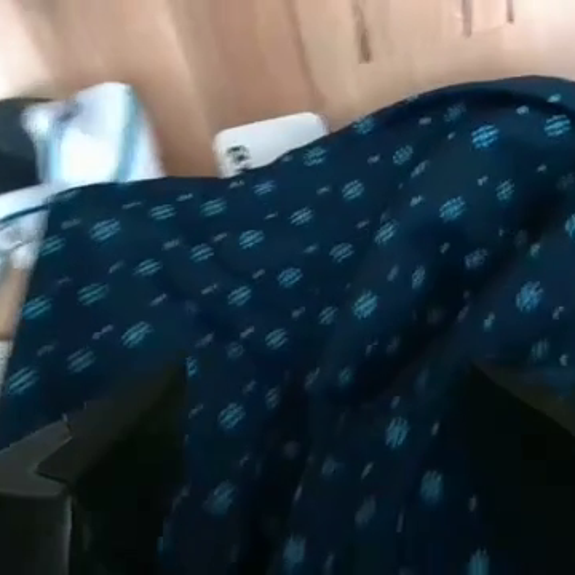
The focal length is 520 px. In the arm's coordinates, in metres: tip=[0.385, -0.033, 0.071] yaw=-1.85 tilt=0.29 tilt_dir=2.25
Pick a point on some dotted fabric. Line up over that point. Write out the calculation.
Dotted fabric: pixel (393, 304)
Where the gripper would land: (327, 335)
Error right in the picture ≈ 0.015 m
Error up in the picture ≈ 0.007 m
Picture right, in the arm's axes = (cos(yaw), sin(yaw)) = (cos(-1.85), sin(-1.85)) = (-0.276, -0.961)
Picture up, in the arm's axes = (-sin(yaw), cos(yaw)) = (0.961, -0.276)
Move = error right × picture right + error up × picture up = 0.015 × (-0.276, -0.961) + 0.007 × (0.961, -0.276) = (0.003, -0.016) m
Target = tip + move = (0.385, -0.033) + (0.003, -0.016) = (0.388, -0.049) m
Length of the move = √(0.003² + (-0.016)²) = 0.016 m
Lined up already (within 0.02 m)? 0.016 < 0.02, so yes
